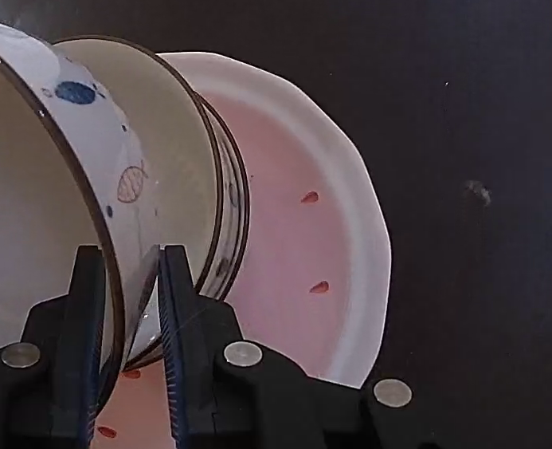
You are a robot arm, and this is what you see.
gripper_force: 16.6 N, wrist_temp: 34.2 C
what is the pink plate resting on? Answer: a dark tabletop-like surface
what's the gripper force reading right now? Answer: 16.6 N
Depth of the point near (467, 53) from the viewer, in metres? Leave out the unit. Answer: 0.227
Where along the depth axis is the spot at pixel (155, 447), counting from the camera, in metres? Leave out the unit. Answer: 0.198
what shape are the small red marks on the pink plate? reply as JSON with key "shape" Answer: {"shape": "teardrop"}
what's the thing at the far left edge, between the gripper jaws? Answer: a patterned bowl or cup
